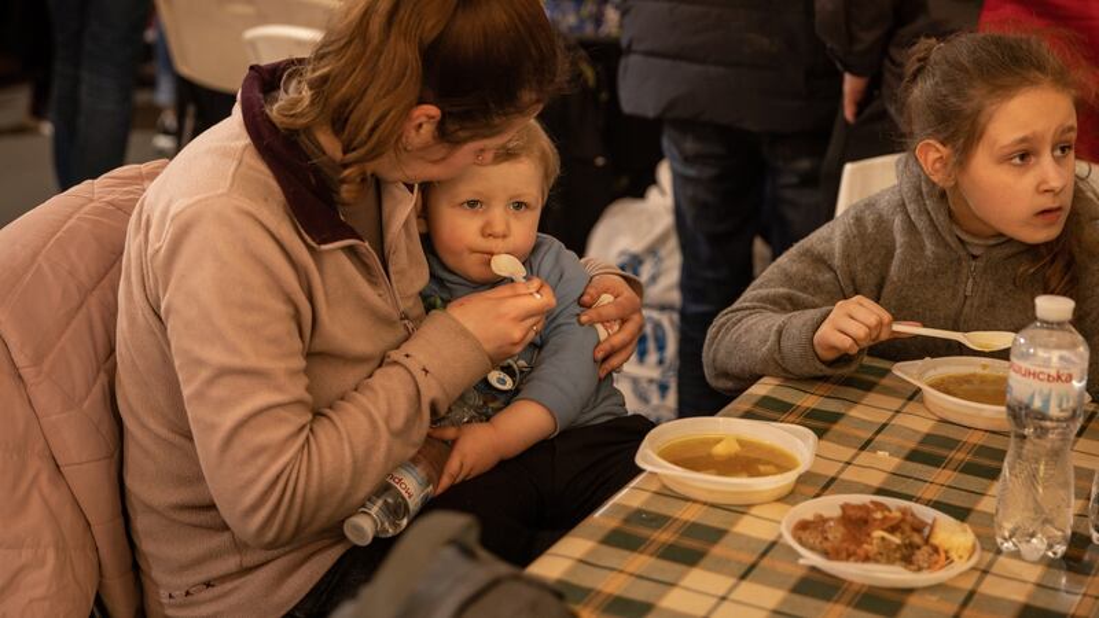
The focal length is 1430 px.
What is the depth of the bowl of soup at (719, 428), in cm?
151.5
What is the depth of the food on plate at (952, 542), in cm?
134.4
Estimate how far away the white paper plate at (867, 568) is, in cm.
126.7
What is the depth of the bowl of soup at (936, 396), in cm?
176.9
